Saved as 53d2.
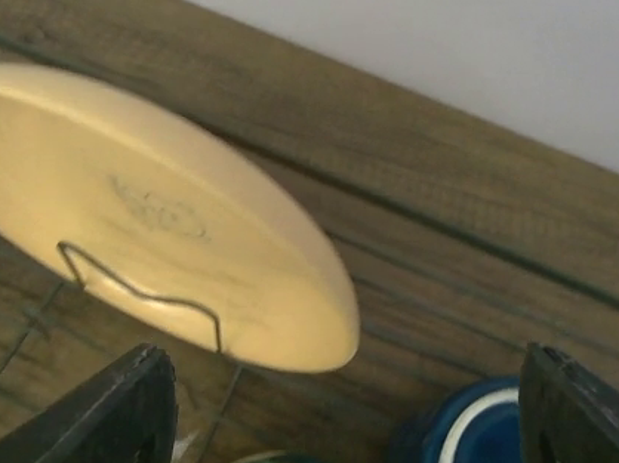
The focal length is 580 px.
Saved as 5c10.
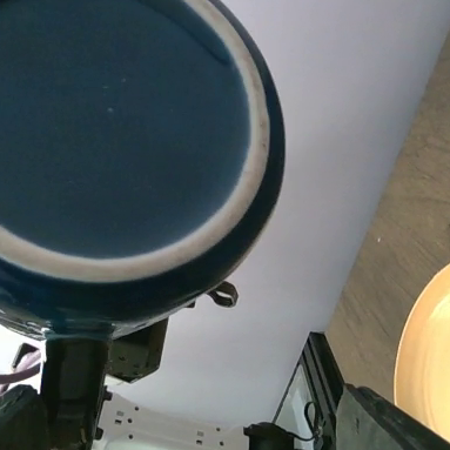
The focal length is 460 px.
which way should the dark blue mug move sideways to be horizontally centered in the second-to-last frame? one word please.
left
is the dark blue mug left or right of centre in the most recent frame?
left
